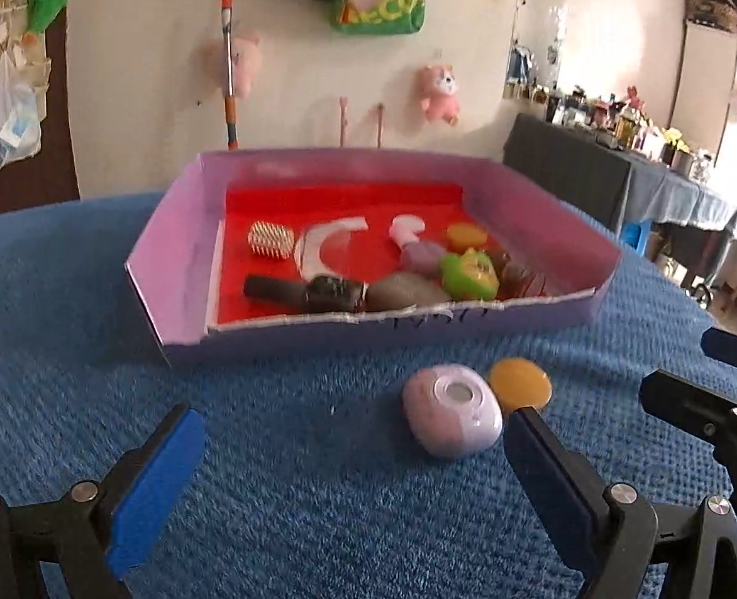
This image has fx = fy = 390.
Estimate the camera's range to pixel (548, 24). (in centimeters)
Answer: It's roughly 128.5cm from the lens.
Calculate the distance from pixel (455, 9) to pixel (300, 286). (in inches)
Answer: Somewhere around 59.7in.
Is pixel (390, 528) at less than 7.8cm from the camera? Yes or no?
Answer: No
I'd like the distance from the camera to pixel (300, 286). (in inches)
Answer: It's 9.6in away.
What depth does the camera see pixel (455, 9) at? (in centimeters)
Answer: About 118.0cm from the camera.
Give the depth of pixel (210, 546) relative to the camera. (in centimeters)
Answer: The camera is 12.4cm from pixel (210, 546).
